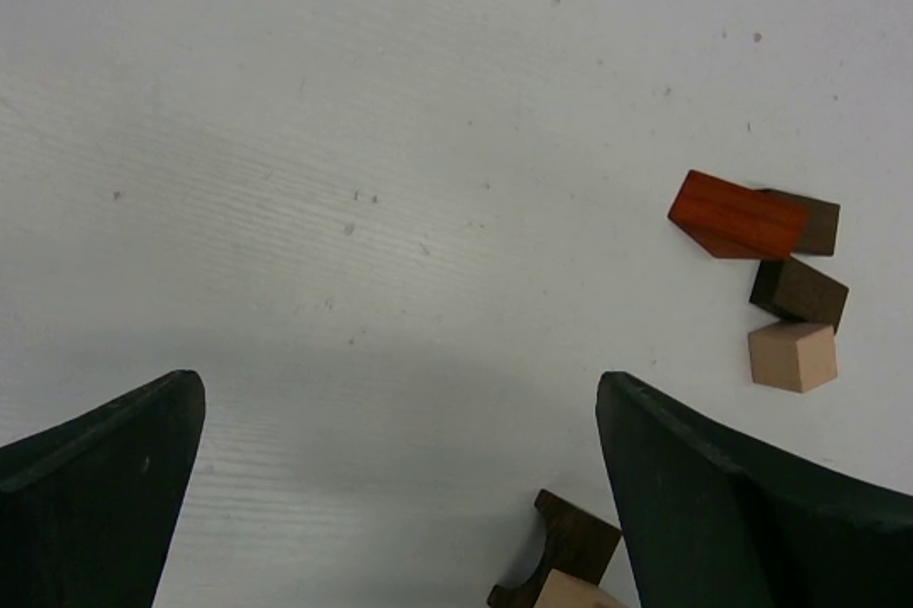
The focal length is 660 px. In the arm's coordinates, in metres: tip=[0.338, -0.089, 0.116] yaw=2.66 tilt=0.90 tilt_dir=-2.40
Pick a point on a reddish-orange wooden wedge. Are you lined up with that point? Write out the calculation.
Reddish-orange wooden wedge: pixel (738, 217)
Going straight down, the gripper lands at: (284, 368)
Gap right in the picture: about 0.217 m
Gap up in the picture: about 0.068 m
Picture right, in the arm's axes = (cos(yaw), sin(yaw)) = (cos(2.66), sin(2.66)) = (-0.886, 0.463)
Picture up, in the arm's axes = (-sin(yaw), cos(yaw)) = (-0.463, -0.886)
Move = gap right * picture right + gap up * picture up = 0.217 * (-0.886, 0.463) + 0.068 * (-0.463, -0.886) = (-0.224, 0.040) m
New position = tip + move = (0.338, -0.089) + (-0.224, 0.040) = (0.114, -0.049) m
Length of the move = sqrt((-0.224)^2 + 0.040^2) = 0.228 m
Lined up (within 0.02 m)? 0.228 >= 0.02, so no
